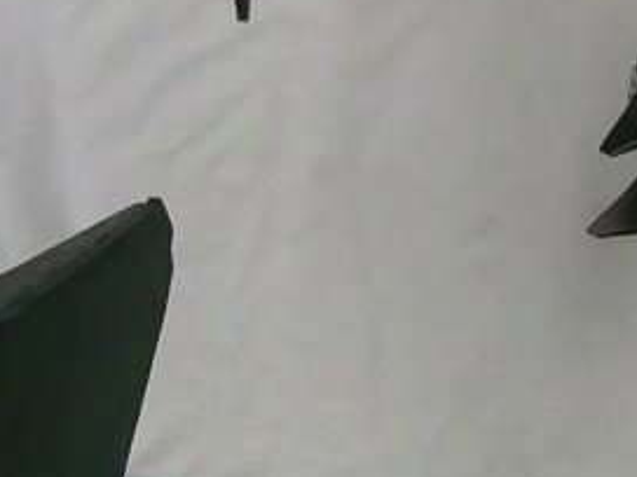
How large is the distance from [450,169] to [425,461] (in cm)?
11.6

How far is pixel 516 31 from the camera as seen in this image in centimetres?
35.7

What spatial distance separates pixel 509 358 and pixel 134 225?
244 mm

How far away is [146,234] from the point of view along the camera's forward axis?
144 mm

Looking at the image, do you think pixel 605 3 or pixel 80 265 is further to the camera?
pixel 605 3

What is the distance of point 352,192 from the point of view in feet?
1.282

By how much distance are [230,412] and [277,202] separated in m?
0.093

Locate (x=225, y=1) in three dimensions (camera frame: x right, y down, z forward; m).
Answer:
(-0.043, -0.111, 0.425)

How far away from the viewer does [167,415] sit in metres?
0.431

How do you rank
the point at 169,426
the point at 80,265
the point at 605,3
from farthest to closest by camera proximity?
the point at 169,426 > the point at 605,3 > the point at 80,265

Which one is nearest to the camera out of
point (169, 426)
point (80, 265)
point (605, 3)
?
point (80, 265)

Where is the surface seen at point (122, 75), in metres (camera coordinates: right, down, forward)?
(-0.093, -0.079, 0.451)

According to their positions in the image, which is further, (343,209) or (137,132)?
(137,132)

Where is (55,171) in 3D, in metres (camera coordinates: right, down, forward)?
(-0.127, -0.034, 0.468)

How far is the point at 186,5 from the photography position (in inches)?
17.16

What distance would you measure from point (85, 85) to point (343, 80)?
0.142 m

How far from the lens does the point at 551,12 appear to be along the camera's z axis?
13.82 inches

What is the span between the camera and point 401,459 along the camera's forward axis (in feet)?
1.235

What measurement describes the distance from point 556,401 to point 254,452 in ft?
0.442

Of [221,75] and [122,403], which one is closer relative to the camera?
[122,403]

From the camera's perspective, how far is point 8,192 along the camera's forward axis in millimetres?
481

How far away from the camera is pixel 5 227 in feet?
1.575

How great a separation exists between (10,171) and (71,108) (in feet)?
0.154
